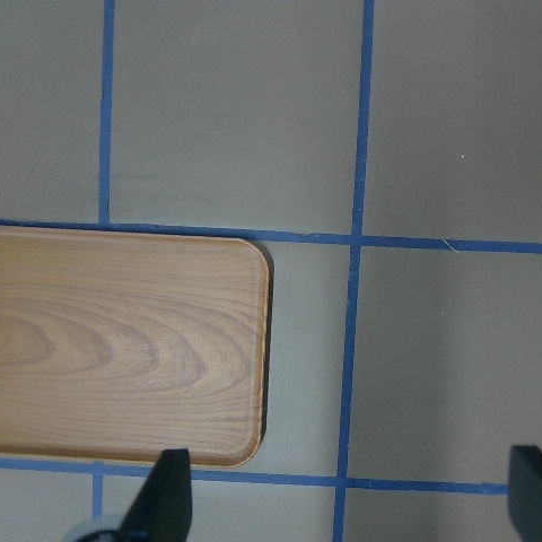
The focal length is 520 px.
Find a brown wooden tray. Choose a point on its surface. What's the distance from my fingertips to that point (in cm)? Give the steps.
Where the fingertips would meet: at (346, 460), depth ≈ 16.0 cm
Brown wooden tray: at (105, 344), depth ≈ 51.2 cm
Forward = object depth − fingertip depth = 51.2 − 16.0 = 35.2 cm
Right of the fingertips ≈ -20.8 cm
Down from the fingertips ≈ 1.3 cm
Straight-line distance = √(forward² + right² + down²) = √(35.2² + (-20.8)² + 1.3²) = 40.9 cm
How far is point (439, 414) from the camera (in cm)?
51.5
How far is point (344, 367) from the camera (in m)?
0.513
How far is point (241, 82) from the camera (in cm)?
49.4
